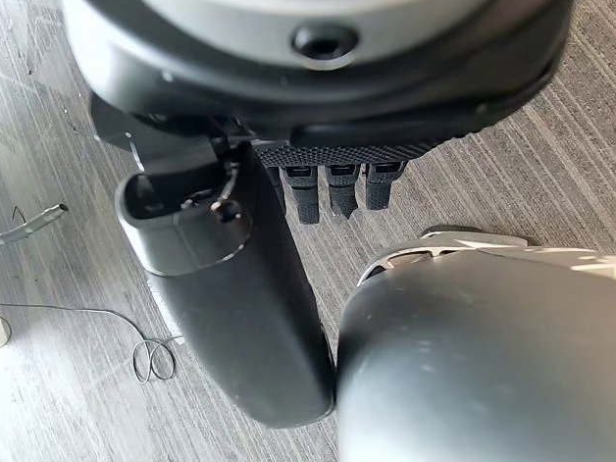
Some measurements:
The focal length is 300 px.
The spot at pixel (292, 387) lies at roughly 3.0 inches from the camera.
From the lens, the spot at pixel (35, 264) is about 38.6 inches away.
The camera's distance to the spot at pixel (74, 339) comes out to 36.0 inches.
